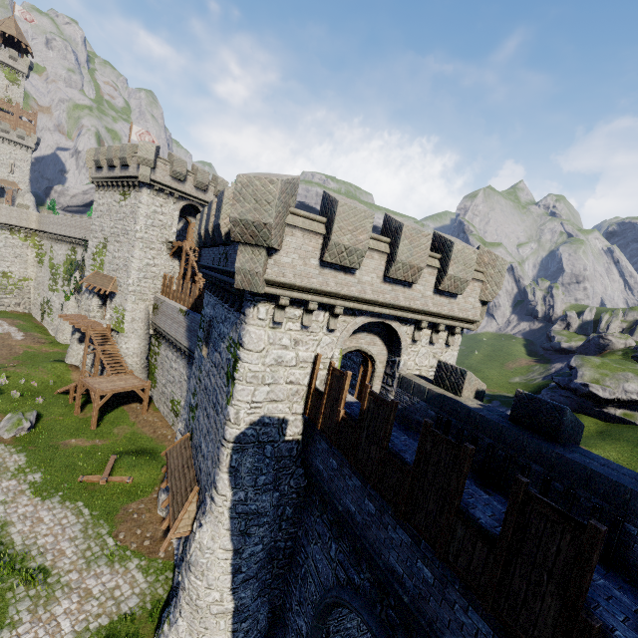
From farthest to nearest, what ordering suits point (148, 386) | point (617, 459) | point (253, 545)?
1. point (617, 459)
2. point (148, 386)
3. point (253, 545)

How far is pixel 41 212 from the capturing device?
174 feet

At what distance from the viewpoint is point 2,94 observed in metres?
69.2

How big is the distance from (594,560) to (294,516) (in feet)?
33.1

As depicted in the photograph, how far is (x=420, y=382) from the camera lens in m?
12.0

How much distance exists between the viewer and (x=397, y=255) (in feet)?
34.9

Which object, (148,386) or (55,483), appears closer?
(55,483)

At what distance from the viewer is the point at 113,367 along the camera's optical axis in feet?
98.4

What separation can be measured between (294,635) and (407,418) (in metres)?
8.55

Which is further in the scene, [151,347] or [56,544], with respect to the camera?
[151,347]

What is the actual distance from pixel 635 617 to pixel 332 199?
1005 centimetres

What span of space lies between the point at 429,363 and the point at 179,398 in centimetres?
2069

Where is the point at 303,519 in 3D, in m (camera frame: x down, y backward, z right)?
(7.38, -11.73, -0.57)

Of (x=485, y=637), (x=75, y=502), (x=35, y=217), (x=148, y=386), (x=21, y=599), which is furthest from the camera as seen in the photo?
(x=35, y=217)

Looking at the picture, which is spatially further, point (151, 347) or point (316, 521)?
point (151, 347)

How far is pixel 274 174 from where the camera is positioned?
921 centimetres

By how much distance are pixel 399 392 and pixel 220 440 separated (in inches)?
271

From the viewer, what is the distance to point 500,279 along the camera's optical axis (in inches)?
524

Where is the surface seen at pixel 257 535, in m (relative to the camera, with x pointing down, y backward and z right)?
(7.42, -10.91, -2.10)

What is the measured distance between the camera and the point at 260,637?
11.7m

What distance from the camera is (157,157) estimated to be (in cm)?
2831

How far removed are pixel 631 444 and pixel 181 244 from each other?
4974 centimetres

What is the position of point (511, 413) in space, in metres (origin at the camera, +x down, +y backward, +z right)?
(2.78, -9.41, 5.69)
